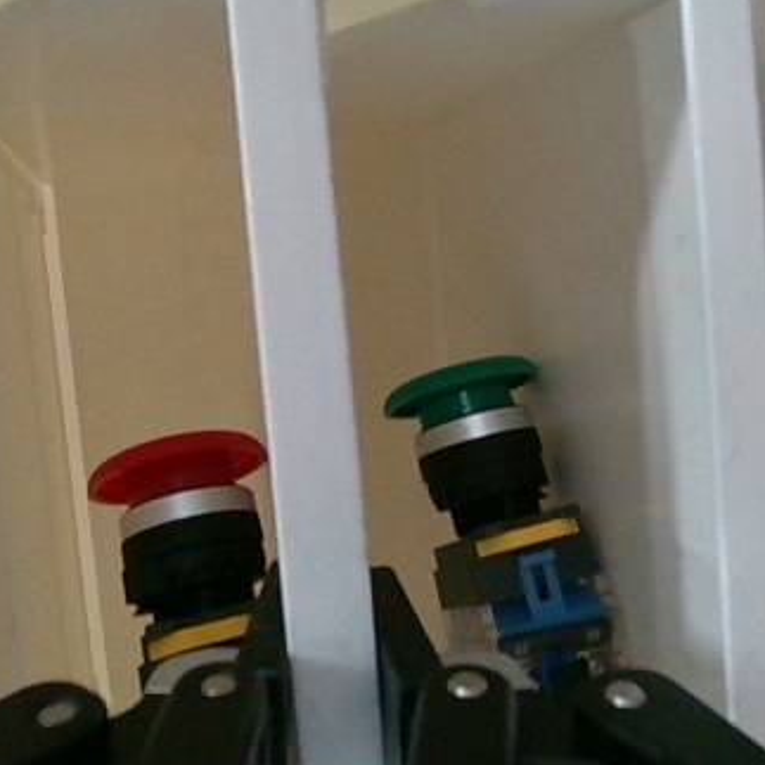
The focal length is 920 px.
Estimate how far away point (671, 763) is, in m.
0.101
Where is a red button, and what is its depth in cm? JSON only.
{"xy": [204, 458], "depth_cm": 19.7}
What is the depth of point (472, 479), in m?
0.212
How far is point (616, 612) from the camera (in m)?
0.198
